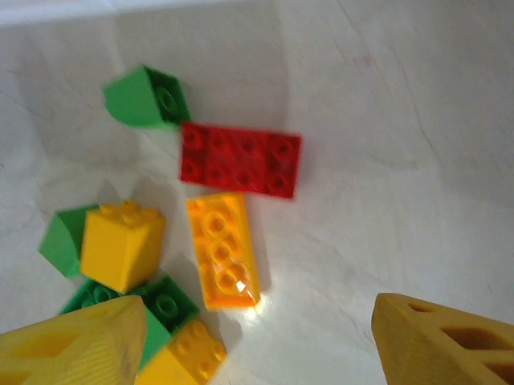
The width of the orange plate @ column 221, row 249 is 3.3 cm.
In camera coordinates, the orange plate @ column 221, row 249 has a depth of 17.7 cm.
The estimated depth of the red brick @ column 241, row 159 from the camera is 15.4 cm.
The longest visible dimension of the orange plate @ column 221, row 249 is 6.4 cm.
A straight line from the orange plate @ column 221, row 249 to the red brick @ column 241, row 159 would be 5.4 cm long.
